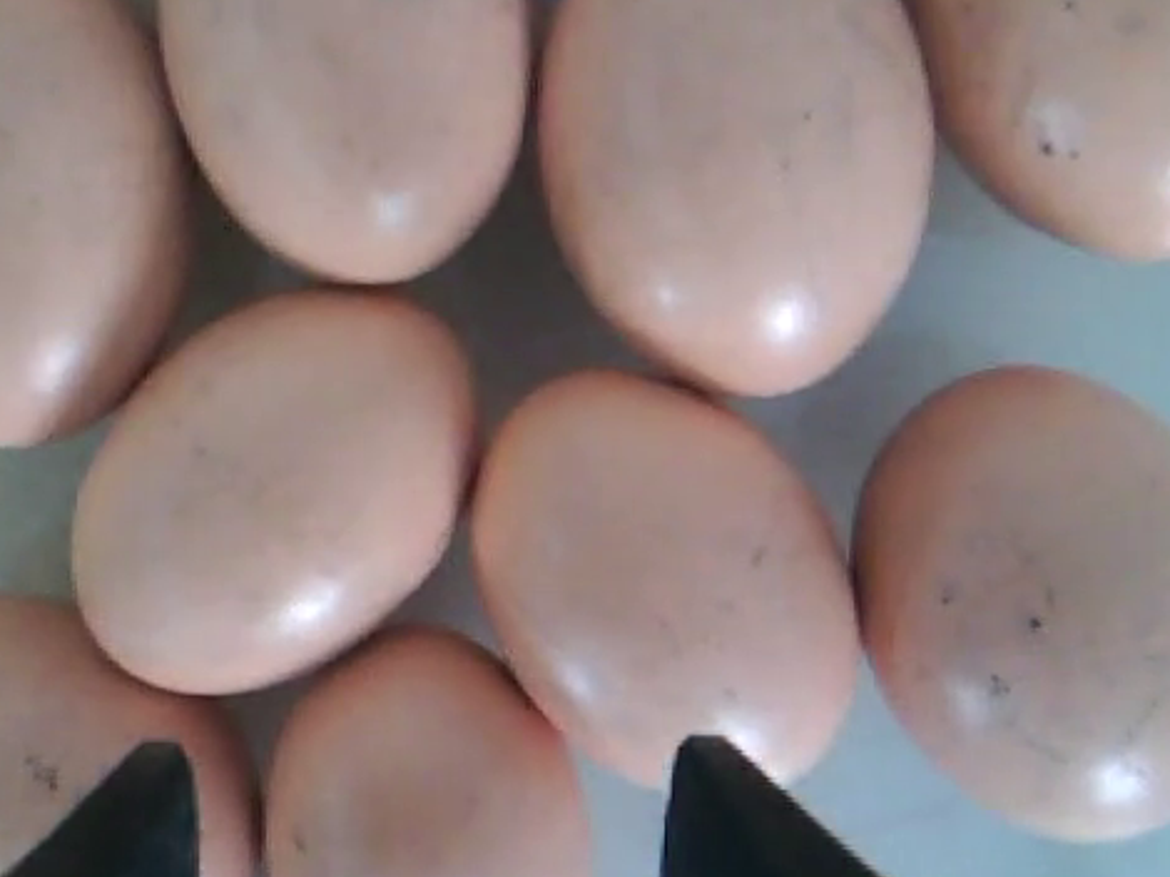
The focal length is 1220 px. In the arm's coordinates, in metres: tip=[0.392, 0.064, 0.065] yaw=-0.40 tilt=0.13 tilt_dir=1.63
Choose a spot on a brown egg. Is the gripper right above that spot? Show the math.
Brown egg: at (429, 850)
Where the gripper would land: (446, 697)
Offset right in the image ≈ -0.002 m
Offset up in the image ≈ -0.017 m
Image right, in the arm's axes = (cos(yaw), sin(yaw)) = (cos(-0.40), sin(-0.40)) = (0.921, -0.389)
Image up, in the arm's axes = (-sin(yaw), cos(yaw)) = (0.389, 0.921)
Move = offset right × image right + offset up × image up = -0.002 × (0.921, -0.389) + (-0.017) × (0.389, 0.921) = (-0.008, -0.015) m
Goal = tip + move = (0.392, 0.064) + (-0.008, -0.015) = (0.384, 0.049) m
Length of the move = √((-0.008)² + (-0.015)²) = 0.017 m
Lined up (within 0.02 m)? 0.017 < 0.02, so yes
